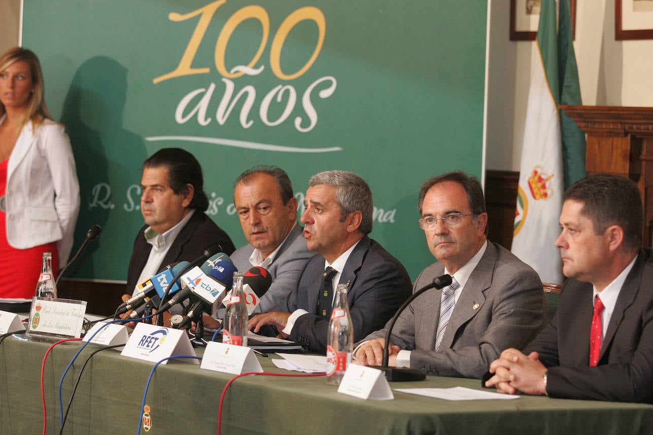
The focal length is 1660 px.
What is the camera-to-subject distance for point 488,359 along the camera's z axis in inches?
185

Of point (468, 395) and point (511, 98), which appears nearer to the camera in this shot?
point (468, 395)

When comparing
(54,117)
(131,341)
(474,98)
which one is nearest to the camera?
(131,341)

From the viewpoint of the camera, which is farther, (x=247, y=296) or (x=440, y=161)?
(x=440, y=161)

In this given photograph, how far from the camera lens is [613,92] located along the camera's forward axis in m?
8.61

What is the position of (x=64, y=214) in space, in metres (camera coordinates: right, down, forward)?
(-1.51, -0.02, 9.53)

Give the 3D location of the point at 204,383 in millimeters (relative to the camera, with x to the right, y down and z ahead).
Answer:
(-307, 420, 4187)

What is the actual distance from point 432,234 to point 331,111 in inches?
136

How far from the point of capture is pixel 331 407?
363 centimetres

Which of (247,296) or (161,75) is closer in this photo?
(247,296)

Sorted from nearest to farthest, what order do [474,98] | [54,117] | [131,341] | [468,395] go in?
1. [468,395]
2. [131,341]
3. [474,98]
4. [54,117]

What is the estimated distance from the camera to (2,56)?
964 centimetres

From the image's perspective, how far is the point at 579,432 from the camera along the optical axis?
12.2 ft

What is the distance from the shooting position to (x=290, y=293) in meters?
7.04

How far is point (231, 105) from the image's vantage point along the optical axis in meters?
9.21

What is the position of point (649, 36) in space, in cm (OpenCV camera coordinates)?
(165, -92, 849)

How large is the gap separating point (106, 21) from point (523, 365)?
610 cm

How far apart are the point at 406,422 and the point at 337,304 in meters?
0.81

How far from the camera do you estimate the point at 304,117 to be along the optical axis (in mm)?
8889

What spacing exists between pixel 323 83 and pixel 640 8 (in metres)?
1.69

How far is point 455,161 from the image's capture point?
8244 millimetres

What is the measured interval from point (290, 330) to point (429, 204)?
0.76 meters

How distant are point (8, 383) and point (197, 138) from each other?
4.11 metres
